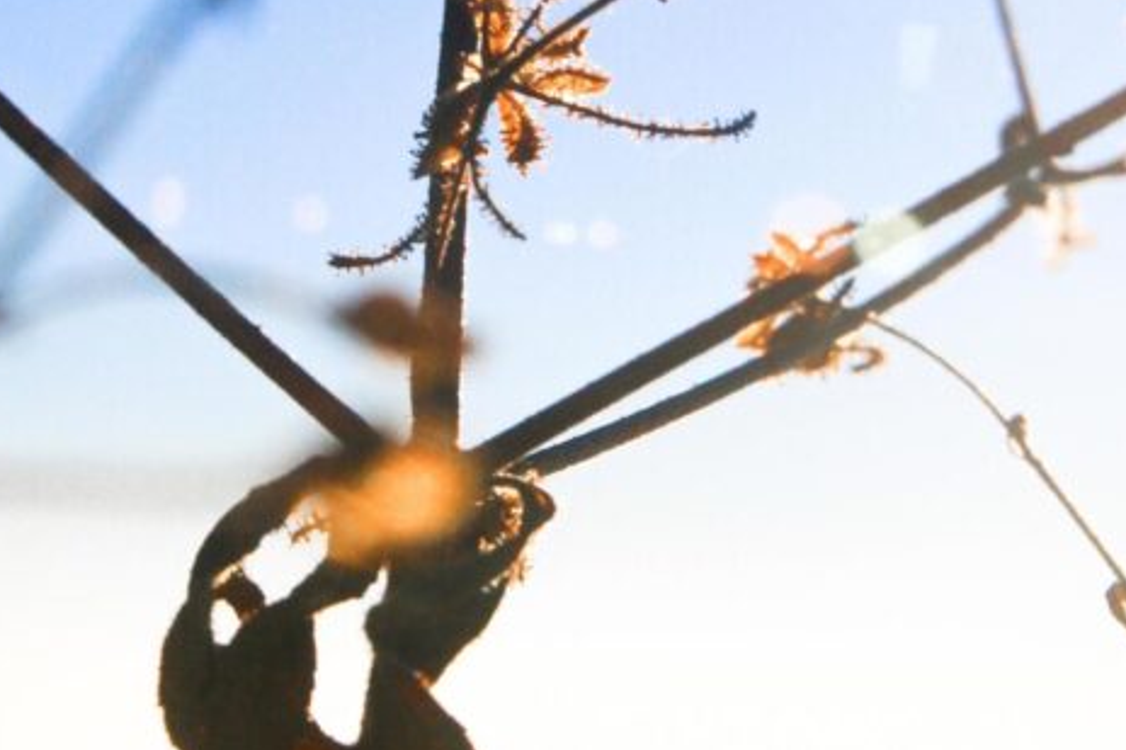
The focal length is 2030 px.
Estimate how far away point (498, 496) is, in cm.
18.5
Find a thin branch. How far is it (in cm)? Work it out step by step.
Position in the image: (768, 360)
Edge pixels: (527, 469), (1020, 212)
Size in the image = √((1020 - 527)² + (469 - 212)²) = 556 px
Real size ≈ 5.0 cm
Distance = focal length · real size / size in the image = 2030 · 5.0 / 556 = 18.3 cm
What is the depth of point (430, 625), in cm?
18.3
